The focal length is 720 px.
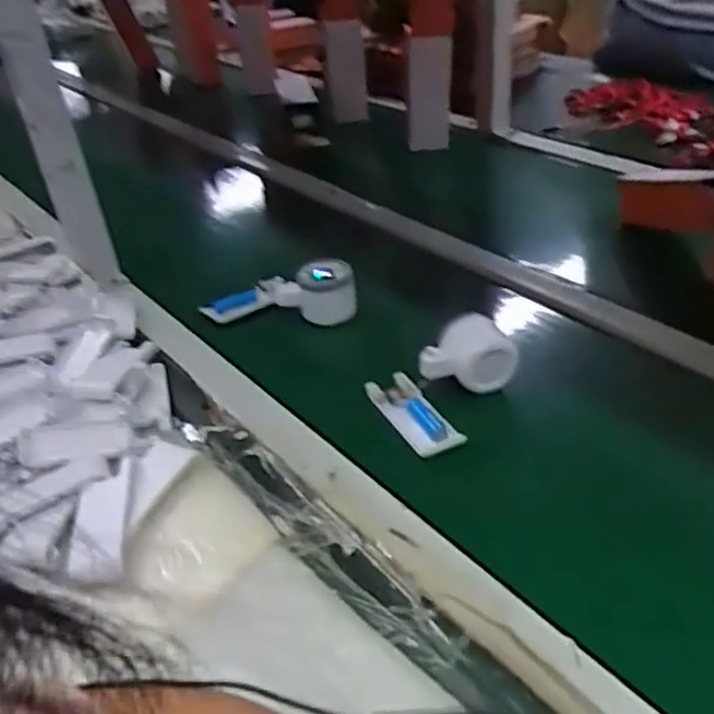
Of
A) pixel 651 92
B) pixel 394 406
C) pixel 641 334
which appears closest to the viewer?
pixel 394 406

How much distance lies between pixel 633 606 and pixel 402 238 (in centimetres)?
50.8

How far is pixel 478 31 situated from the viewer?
1.335m

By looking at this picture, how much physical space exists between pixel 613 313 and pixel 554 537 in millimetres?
245

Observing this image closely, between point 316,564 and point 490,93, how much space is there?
1.135 meters

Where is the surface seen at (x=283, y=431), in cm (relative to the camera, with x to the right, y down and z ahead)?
(-6.4, 6.5, 62.3)

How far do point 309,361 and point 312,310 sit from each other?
56 millimetres

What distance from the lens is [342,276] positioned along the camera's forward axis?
759 millimetres

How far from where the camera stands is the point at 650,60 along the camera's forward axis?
4.395 feet

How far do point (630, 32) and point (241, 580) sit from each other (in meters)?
1.247

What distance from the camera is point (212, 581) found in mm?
494

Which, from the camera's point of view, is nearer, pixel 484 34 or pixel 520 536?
pixel 520 536

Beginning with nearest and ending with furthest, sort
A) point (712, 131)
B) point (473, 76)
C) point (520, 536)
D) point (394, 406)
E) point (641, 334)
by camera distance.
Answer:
point (394, 406), point (641, 334), point (520, 536), point (712, 131), point (473, 76)

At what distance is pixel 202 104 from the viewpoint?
1470 millimetres

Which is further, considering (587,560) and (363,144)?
(363,144)

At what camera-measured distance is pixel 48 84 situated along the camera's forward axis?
152.2cm

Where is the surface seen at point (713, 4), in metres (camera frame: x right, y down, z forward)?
(0.585, -0.578, 1.177)

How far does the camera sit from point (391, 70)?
1272 millimetres

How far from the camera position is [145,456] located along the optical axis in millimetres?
586

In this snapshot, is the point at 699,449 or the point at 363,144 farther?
the point at 363,144

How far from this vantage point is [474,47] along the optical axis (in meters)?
1.344

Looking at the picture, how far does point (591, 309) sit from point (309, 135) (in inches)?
27.46

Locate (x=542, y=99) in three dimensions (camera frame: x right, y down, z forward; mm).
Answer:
(341, -473, 1320)
